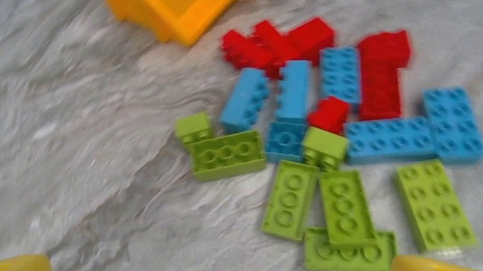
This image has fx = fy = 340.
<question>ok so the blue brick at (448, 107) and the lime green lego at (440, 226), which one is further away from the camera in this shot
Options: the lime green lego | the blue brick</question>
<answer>the blue brick</answer>
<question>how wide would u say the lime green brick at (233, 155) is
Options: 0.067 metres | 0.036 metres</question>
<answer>0.036 metres</answer>
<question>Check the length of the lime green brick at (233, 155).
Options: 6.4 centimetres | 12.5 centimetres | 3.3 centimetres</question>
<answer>6.4 centimetres</answer>
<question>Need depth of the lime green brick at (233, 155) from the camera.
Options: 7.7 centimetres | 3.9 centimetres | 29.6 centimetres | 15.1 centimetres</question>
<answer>29.6 centimetres</answer>
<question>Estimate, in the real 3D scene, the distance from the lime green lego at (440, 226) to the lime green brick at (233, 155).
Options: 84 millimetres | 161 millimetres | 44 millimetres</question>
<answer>161 millimetres</answer>
